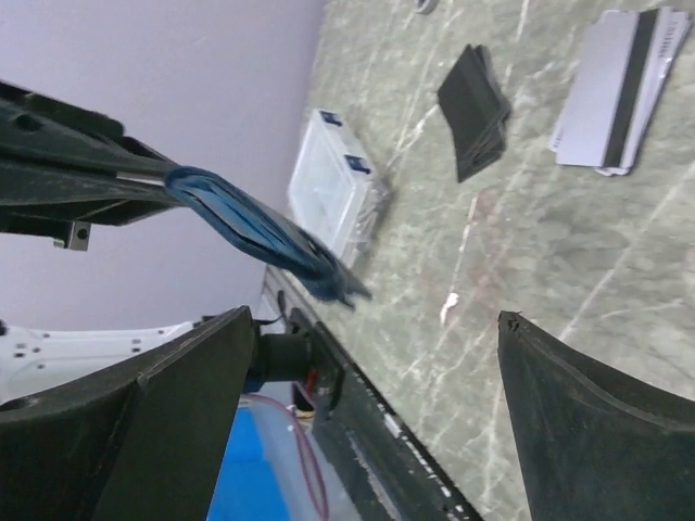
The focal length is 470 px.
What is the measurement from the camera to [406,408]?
1.407 ft

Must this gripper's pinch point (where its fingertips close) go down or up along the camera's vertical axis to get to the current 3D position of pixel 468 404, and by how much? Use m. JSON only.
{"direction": "down", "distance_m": 0.091}

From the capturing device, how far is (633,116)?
0.798ft

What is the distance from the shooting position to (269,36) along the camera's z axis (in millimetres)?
774

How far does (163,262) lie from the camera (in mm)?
831

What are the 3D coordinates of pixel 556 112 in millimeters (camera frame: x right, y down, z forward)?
(138, -97, 297)

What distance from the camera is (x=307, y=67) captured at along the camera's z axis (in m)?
0.806

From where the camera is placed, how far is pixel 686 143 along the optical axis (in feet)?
0.716

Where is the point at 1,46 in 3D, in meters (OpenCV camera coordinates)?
(-0.460, -0.287, 0.669)

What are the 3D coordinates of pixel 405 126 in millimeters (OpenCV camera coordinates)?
(61, -138, 481)

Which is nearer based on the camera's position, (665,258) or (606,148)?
(665,258)

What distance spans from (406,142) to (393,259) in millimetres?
120

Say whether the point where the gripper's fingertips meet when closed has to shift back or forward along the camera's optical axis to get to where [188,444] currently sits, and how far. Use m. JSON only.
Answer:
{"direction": "back", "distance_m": 0.043}

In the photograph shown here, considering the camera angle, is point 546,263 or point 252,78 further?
point 252,78

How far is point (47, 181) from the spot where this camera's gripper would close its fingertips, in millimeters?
169

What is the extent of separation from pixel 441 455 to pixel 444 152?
0.256m

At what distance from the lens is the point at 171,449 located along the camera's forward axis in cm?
9.9

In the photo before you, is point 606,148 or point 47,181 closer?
point 47,181

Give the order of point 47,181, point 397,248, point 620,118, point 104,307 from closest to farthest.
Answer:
point 47,181 → point 620,118 → point 397,248 → point 104,307

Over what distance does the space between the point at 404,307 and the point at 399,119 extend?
200mm

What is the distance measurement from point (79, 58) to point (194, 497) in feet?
2.505

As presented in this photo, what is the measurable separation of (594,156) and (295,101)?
2.091 ft

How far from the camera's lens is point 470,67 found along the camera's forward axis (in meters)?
0.379

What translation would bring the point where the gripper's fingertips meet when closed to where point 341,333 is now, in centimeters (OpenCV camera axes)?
(-1.4, 7.1, 42.9)

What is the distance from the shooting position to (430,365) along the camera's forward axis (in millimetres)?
401

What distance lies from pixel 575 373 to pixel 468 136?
317 mm

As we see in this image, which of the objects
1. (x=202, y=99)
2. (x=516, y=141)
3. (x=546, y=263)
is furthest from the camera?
(x=202, y=99)
